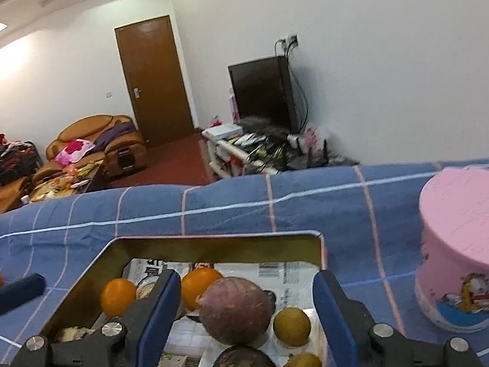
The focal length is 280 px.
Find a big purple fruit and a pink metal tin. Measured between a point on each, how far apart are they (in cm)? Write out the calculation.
Big purple fruit: pixel (235, 309), depth ≈ 15.8 cm
Pink metal tin: pixel (219, 241), depth ≈ 23.2 cm
Difference across the image ≈ 3.5 cm
Depth difference = 23.2 - 15.8 = 7.4 cm
Total distance = √(difference across the image² + depth difference²) = √(3.5² + 7.4²) = 8.2 cm
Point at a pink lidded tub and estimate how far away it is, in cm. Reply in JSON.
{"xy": [480, 239], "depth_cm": 11.1}
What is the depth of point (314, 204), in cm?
24.3
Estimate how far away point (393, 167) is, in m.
0.246
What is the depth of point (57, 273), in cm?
29.0
